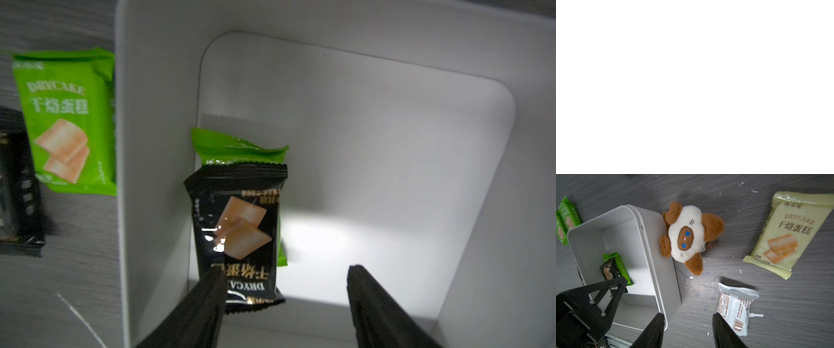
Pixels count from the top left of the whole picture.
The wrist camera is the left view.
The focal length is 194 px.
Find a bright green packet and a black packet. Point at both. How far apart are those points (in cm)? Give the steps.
Bright green packet: pixel (237, 147), depth ≈ 10.8 cm
Black packet: pixel (240, 228), depth ≈ 9.3 cm
Offset across the image ≈ 3.8 cm
Depth offset = 10.8 - 9.3 = 1.5 cm
Distance = √(offset across the image² + depth offset²) = √(3.8² + 1.5²) = 4.1 cm
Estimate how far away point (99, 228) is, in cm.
13.1
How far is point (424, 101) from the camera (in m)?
0.109
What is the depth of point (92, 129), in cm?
10.4
